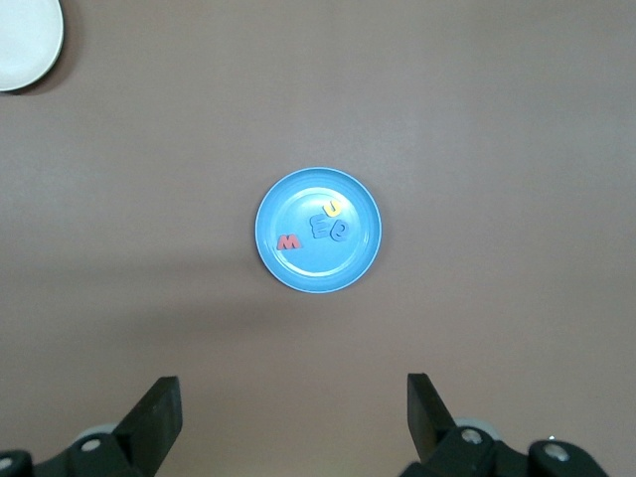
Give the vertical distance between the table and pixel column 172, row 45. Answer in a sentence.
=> Measured up from the table, pixel column 172, row 45 is at 0.0 cm.
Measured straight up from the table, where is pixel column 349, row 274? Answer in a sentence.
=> Relative to the table, the height of pixel column 349, row 274 is 1.6 cm.
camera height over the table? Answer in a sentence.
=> The camera is 62.1 cm above the table.
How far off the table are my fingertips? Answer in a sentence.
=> The tool tip's height over the table is 46.4 cm.
